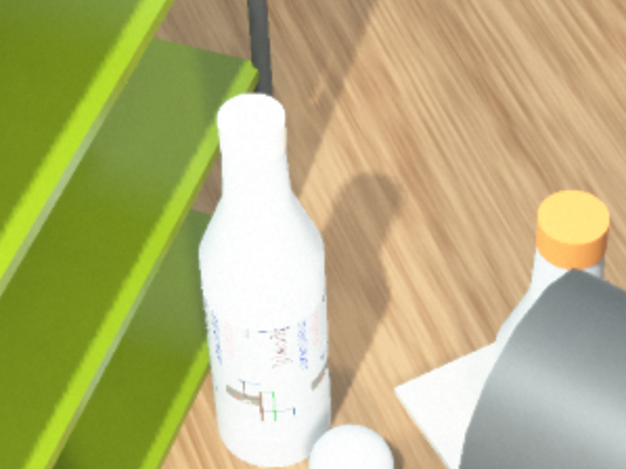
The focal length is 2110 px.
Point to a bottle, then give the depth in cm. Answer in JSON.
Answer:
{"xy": [264, 296], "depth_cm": 99.3}

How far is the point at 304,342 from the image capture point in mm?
1030

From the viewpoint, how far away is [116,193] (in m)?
1.034

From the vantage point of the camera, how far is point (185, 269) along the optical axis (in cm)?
117.6

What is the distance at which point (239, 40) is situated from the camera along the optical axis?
1304mm

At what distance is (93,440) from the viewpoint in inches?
43.41

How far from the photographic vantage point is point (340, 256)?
1.189 meters

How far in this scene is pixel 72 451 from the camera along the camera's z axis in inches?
43.25
